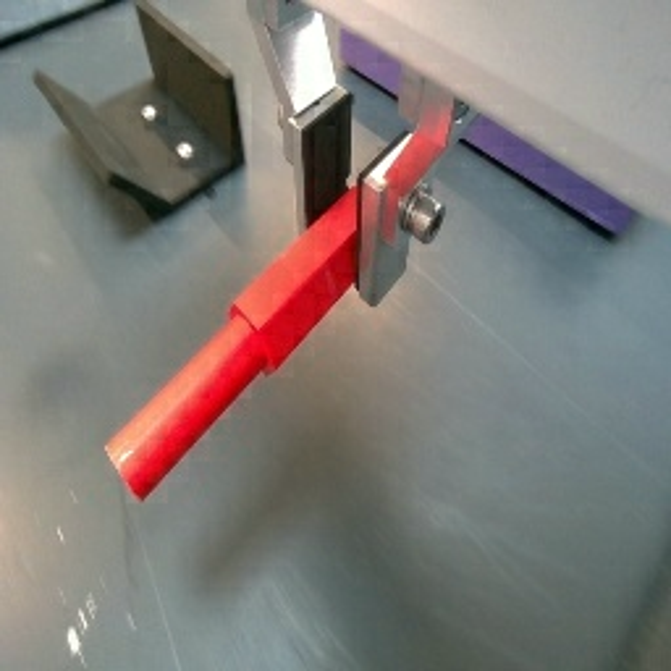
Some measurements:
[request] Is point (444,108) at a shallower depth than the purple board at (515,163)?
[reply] yes
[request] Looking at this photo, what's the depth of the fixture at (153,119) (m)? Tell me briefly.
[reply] The camera is separated from the fixture at (153,119) by 0.290 metres.
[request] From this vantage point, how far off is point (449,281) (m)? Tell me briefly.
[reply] From the lens, point (449,281) is about 0.225 metres away.
